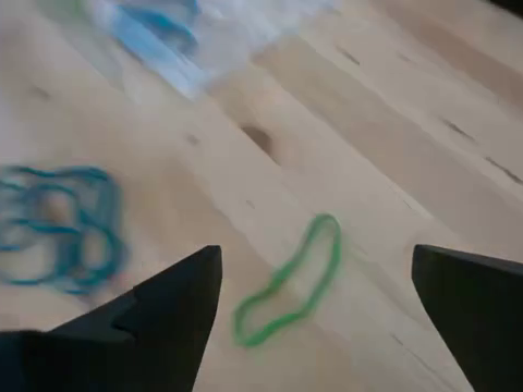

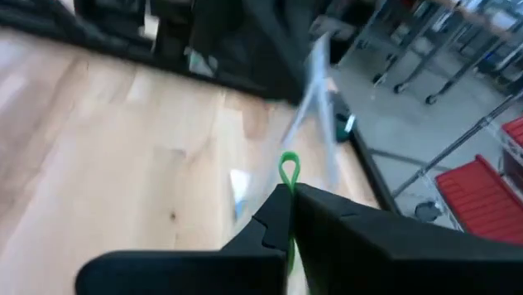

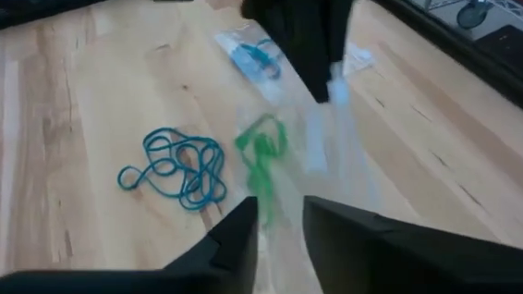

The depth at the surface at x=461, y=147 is 306 mm.
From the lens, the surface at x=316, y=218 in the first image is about 195 mm away.
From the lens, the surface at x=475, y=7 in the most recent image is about 1473 mm away.
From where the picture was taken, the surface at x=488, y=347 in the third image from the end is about 70 mm away.
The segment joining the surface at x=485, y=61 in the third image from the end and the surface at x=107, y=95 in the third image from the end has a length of 274 mm.
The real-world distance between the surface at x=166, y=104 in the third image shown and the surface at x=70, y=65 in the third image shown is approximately 168 mm.
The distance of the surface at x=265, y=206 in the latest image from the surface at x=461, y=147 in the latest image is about 208 mm.
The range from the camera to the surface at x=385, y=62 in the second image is 3583 mm.
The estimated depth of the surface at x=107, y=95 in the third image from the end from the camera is 264 mm.
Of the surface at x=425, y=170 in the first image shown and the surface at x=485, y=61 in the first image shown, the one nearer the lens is the surface at x=425, y=170 in the first image shown.
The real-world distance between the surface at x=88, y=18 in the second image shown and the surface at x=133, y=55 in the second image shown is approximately 320 mm.
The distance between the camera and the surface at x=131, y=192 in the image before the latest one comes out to 288 mm.
